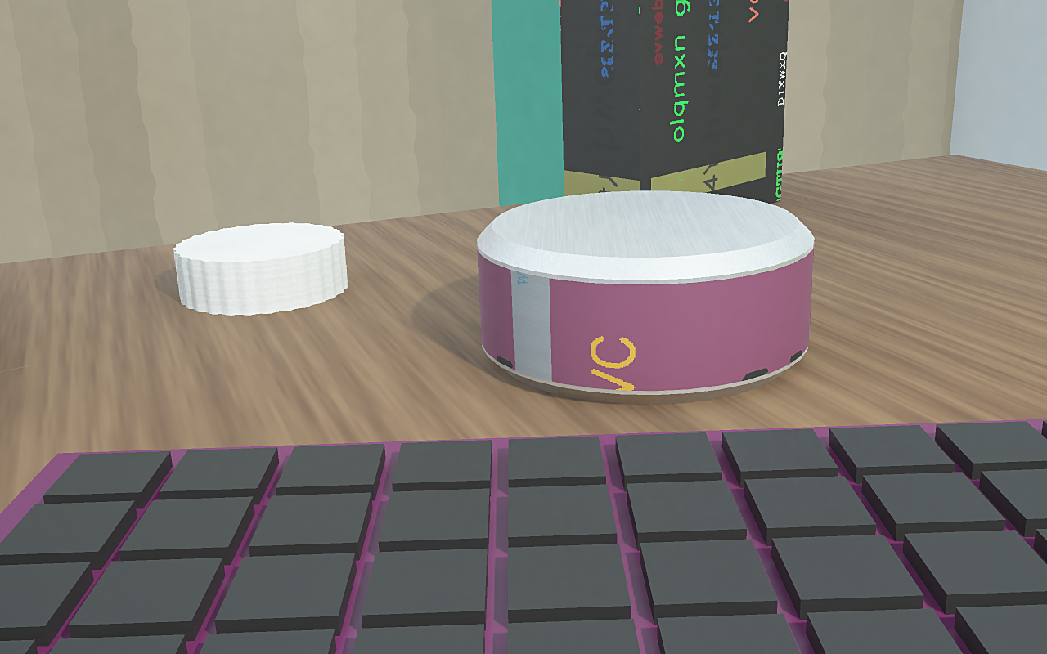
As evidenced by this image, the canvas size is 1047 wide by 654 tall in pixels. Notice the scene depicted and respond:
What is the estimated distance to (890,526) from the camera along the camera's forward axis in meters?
0.160

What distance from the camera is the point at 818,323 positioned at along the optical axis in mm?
300

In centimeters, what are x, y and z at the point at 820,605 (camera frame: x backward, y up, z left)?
(-13.9, -3.6, -3.9)

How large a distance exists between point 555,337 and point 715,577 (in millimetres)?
107

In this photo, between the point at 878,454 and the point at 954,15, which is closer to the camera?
the point at 878,454

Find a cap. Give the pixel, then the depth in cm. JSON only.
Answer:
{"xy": [261, 268], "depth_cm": 32.2}

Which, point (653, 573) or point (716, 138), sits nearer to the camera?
point (653, 573)

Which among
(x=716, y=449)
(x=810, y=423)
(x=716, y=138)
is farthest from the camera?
(x=716, y=138)

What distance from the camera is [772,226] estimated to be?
261 millimetres

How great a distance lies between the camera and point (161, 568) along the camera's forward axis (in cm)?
15.2

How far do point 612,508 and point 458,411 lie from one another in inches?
3.48

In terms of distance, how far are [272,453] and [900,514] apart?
104 mm

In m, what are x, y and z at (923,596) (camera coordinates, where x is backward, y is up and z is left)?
(-0.139, -0.035, -0.052)

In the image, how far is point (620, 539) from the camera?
6.36 inches

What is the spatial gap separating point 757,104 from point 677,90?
52 millimetres

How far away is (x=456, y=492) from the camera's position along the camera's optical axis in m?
0.171

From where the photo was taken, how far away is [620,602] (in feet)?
0.459

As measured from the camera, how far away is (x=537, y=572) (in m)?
0.147
